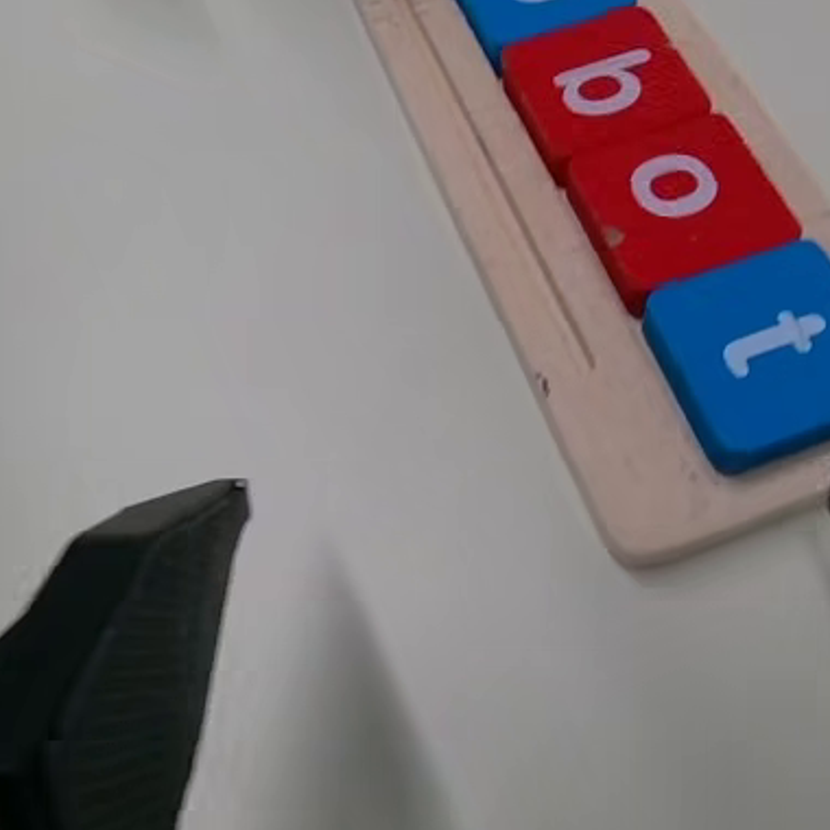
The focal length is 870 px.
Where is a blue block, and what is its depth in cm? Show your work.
Location: (776, 361)
Opposite edges: (741, 260), (811, 446)
Apparent size = sqrt((811 - 741)^2 + (446 - 260)^2) = 199 px
True size: about 3.1 cm
Depth = focal length * true size / apparent size = 870 * 3.1 / 199 = 13.6 cm
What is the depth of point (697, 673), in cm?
12.3
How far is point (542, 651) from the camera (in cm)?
12.8
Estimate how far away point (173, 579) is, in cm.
7.9
